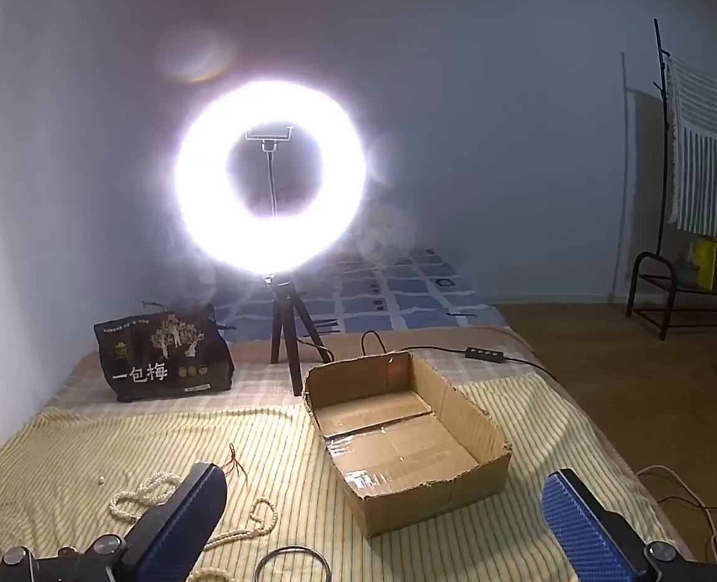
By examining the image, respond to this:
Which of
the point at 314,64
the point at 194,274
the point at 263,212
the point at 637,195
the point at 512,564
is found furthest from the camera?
the point at 637,195

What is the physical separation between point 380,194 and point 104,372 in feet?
3.589

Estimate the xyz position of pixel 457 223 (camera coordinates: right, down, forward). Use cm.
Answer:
(49.0, -35.0, 186.3)

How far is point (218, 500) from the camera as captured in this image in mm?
91

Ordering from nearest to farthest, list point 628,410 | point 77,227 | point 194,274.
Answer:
1. point 77,227
2. point 628,410
3. point 194,274

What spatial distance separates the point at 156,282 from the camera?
113.6cm

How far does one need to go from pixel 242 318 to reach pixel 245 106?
613mm

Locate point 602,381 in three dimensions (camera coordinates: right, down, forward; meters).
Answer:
(0.891, 0.300, 1.159)

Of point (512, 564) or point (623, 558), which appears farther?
point (512, 564)

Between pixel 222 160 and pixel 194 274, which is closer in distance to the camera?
pixel 222 160

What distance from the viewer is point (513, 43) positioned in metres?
1.568

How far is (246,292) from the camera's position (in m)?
1.223

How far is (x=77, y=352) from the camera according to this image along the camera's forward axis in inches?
28.05

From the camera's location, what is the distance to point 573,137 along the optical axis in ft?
5.607

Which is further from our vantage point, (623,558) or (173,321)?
(173,321)

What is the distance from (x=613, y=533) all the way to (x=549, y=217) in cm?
207.9

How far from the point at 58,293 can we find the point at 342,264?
3.150 ft

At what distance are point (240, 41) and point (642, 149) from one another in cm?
226.9

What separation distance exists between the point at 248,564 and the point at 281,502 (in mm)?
89

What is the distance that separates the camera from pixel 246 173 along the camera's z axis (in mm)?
556

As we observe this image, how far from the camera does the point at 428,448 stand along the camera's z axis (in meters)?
0.430

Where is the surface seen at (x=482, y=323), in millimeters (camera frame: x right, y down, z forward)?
(288, 72, 857)

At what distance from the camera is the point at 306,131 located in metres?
0.525
